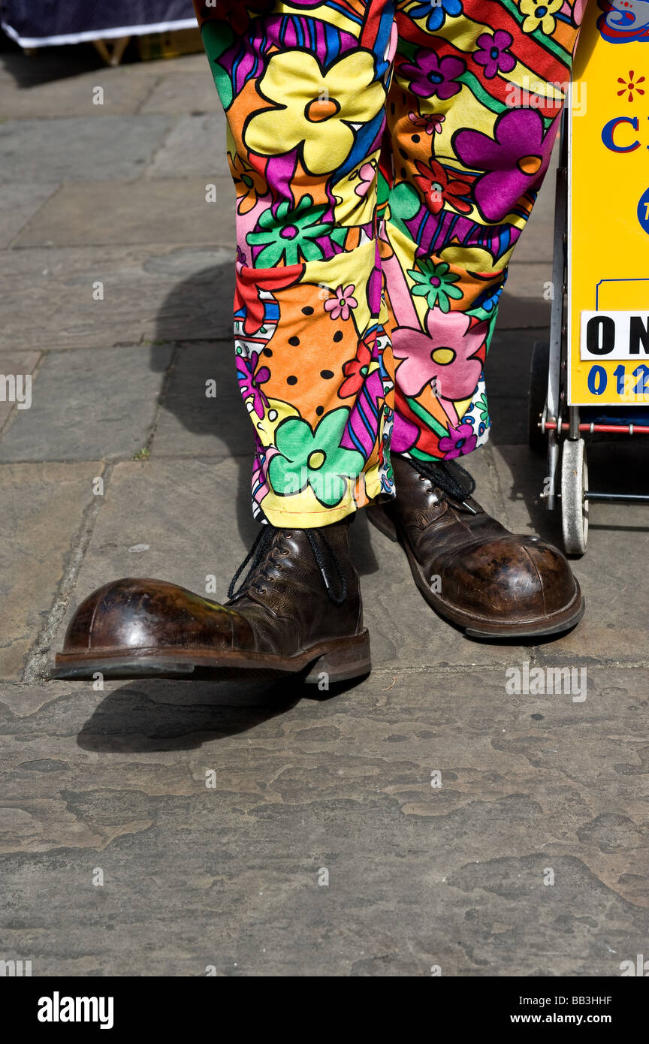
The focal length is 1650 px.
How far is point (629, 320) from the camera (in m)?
2.186
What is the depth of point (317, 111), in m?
1.781
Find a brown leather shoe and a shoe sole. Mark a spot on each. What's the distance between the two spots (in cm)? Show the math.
Brown leather shoe: at (240, 631), depth ≈ 187.3 cm
Shoe sole: at (222, 664), depth ≈ 183.3 cm
Difference in the image plane ≈ 3.9 cm
Depth difference = 187.3 − 183.3 = 4.0 cm
Distance = √(difference in the image plane² + depth difference²) = √(3.9² + 4.0²) = 5.6 cm
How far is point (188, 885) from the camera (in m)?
1.743
